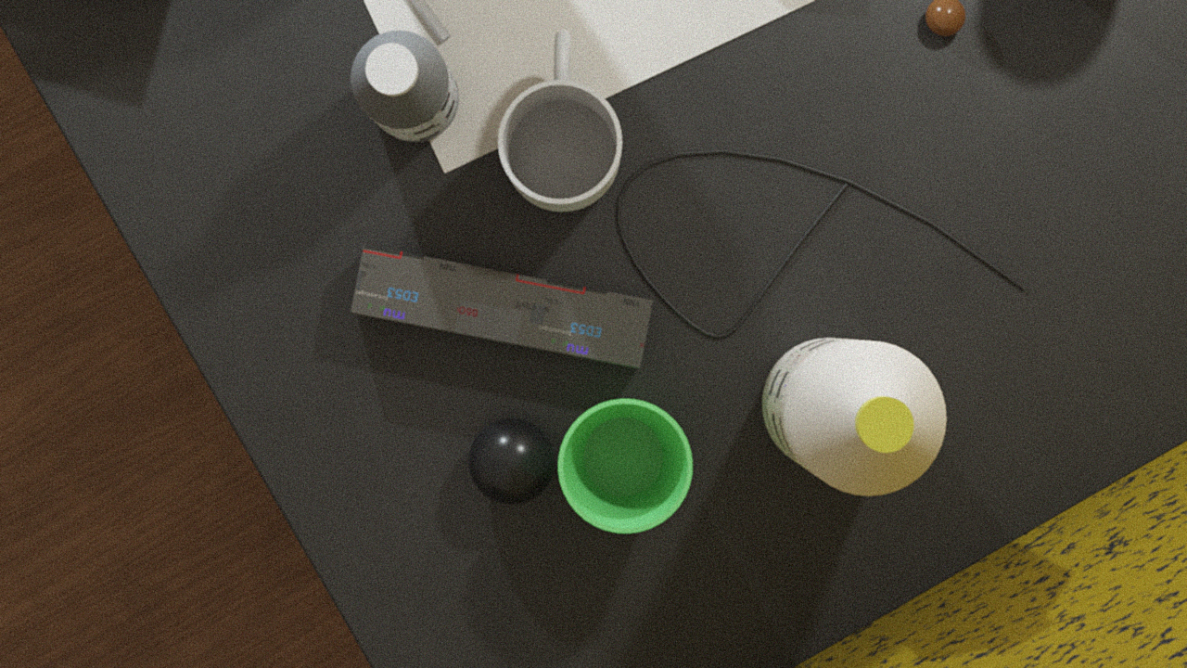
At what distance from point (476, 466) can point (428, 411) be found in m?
0.07

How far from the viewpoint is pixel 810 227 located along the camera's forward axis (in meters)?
1.56

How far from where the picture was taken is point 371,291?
1.52m

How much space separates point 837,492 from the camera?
5.143 ft

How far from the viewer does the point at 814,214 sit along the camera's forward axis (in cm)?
156.7

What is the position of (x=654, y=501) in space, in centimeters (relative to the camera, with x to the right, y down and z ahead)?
(3.9, 10.8, 151.4)

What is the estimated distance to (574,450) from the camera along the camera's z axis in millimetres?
1510

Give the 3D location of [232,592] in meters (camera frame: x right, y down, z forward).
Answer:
(-0.341, 0.244, 2.218)

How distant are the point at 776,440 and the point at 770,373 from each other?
2.61 inches

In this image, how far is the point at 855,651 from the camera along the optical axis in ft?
4.94

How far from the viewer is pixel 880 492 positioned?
133.2 cm

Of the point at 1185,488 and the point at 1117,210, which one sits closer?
the point at 1185,488

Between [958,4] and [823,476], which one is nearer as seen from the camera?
[823,476]

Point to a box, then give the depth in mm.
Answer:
(501, 306), 1524 mm

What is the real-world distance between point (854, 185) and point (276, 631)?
893 mm

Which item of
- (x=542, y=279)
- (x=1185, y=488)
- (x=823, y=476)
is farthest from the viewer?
(x=542, y=279)

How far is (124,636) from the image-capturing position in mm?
2218

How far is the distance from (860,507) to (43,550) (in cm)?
95.8
